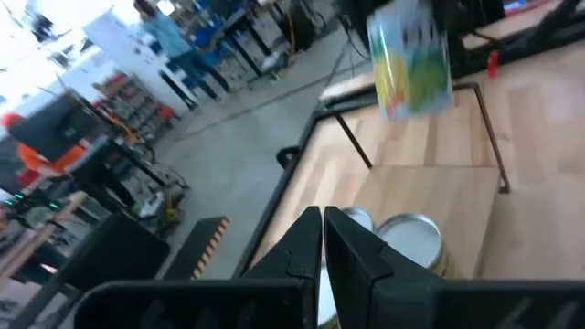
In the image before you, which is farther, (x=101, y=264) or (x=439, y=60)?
(x=101, y=264)

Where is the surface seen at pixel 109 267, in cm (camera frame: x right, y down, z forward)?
(-149.8, 80.5, 236.3)

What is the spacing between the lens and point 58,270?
223.1 cm

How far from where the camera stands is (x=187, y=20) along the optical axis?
460.4 cm

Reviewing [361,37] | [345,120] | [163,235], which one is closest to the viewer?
[361,37]

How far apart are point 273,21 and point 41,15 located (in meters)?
3.448

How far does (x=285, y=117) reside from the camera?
3.333m

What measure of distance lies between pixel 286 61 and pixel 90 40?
321.9cm

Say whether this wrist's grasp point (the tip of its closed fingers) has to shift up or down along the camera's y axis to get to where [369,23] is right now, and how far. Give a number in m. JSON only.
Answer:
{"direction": "up", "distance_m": 0.144}

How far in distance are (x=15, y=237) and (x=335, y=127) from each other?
10.236 feet

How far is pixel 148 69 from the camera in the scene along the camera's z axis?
530.1cm

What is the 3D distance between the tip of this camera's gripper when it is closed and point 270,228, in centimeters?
56.1

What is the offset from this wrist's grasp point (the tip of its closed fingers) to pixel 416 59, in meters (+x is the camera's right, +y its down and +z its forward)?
(0.086, -0.104, 0.125)

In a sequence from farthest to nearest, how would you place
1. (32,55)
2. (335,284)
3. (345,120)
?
(32,55) → (345,120) → (335,284)

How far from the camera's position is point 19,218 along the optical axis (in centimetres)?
251.5

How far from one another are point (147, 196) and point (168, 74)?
9.063 ft

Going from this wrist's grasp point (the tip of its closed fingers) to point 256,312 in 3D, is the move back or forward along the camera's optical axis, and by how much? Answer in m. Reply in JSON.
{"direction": "back", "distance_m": 0.074}

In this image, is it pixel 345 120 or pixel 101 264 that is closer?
pixel 345 120

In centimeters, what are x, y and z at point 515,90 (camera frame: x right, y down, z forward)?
(39.2, -13.7, 52.1)

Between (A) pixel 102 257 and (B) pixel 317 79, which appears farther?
(B) pixel 317 79

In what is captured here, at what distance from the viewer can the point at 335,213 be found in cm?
9.7

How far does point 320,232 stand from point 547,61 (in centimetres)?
66.0

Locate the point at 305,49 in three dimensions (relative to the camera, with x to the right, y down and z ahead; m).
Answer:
(0.166, -1.859, 4.676)

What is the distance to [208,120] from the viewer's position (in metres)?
5.105

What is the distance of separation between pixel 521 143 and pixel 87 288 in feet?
9.200

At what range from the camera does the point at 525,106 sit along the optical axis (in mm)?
485

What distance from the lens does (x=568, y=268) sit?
314 mm
